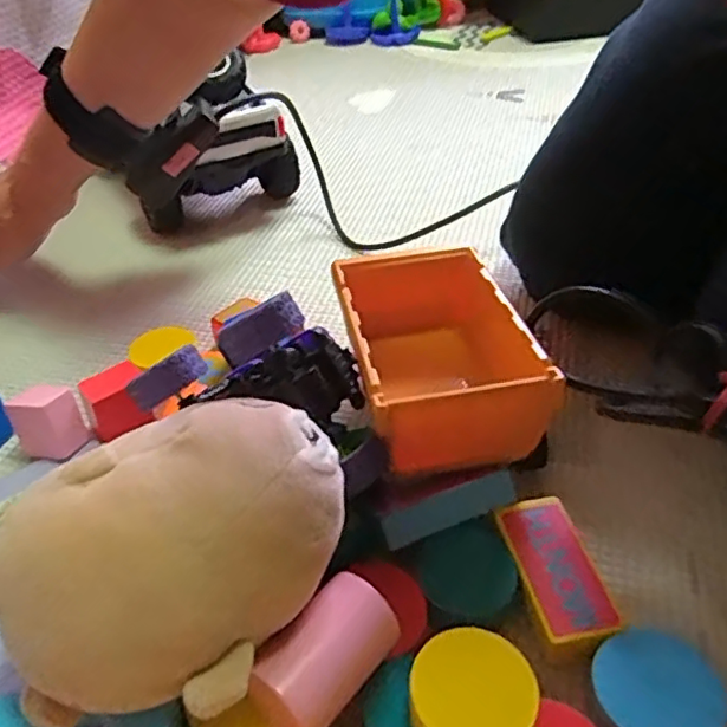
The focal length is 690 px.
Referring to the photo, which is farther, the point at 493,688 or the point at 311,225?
the point at 311,225

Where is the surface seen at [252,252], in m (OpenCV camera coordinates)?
(-0.083, -0.083, 0.502)

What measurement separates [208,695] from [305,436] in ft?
0.26

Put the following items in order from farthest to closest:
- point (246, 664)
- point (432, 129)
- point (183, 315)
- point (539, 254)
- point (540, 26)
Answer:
1. point (540, 26)
2. point (432, 129)
3. point (183, 315)
4. point (539, 254)
5. point (246, 664)

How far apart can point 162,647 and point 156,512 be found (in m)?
0.04

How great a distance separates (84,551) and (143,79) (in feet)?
0.80

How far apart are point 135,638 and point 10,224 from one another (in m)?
0.31

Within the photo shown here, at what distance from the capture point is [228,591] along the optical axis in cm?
20.5

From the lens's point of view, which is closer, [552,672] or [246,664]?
[246,664]

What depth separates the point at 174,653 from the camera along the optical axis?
20.4cm

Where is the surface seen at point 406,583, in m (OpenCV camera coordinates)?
(0.015, 0.081, 0.272)

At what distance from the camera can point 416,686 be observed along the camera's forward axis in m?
0.23

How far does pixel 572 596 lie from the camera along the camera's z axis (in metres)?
0.27

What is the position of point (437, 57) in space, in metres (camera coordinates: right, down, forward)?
(0.096, -0.399, 0.874)

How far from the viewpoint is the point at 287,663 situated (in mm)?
225

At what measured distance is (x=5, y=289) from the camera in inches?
18.53

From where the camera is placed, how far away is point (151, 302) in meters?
0.46

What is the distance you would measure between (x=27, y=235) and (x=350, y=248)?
21.7 centimetres

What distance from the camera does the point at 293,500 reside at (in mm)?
214

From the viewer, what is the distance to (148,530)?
0.662ft

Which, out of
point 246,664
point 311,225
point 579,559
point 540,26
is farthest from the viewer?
point 540,26

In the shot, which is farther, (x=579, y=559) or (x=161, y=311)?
(x=161, y=311)

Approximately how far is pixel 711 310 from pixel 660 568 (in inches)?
4.48
